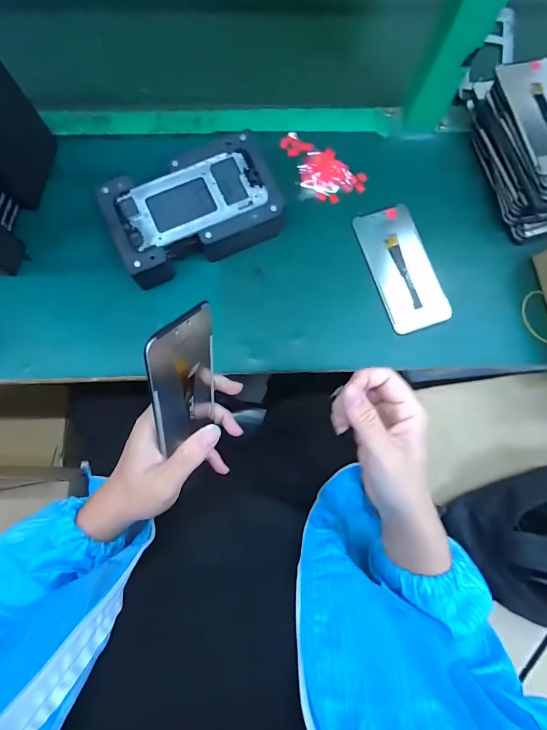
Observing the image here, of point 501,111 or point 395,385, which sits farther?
point 501,111

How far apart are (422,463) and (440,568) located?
9.4cm

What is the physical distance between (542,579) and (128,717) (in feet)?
1.38

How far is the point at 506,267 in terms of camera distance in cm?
47.3

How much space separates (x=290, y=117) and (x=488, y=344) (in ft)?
1.25

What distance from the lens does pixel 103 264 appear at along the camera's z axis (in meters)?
0.45

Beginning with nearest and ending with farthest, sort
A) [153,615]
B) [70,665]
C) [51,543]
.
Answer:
1. [70,665]
2. [153,615]
3. [51,543]

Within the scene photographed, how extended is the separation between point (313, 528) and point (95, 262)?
15.17 inches

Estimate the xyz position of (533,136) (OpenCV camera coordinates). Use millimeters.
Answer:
(291, -255, 425)

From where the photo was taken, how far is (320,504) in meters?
0.41

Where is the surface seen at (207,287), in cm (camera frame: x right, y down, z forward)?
(-7.8, -9.3, 45.2)

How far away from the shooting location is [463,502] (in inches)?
17.63

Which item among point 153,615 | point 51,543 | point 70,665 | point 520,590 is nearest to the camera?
point 70,665

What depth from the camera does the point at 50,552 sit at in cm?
30.2

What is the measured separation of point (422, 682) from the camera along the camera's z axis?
0.722ft

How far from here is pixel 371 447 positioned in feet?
0.98

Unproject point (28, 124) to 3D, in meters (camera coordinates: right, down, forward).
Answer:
(-0.279, -0.274, 0.432)

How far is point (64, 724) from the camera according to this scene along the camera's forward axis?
172 millimetres

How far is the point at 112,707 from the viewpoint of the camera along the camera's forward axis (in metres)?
0.19

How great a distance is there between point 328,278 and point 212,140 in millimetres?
231

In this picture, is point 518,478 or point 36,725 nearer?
point 36,725

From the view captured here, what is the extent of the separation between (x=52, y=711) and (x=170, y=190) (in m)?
0.44

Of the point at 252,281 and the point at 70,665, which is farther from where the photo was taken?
the point at 252,281
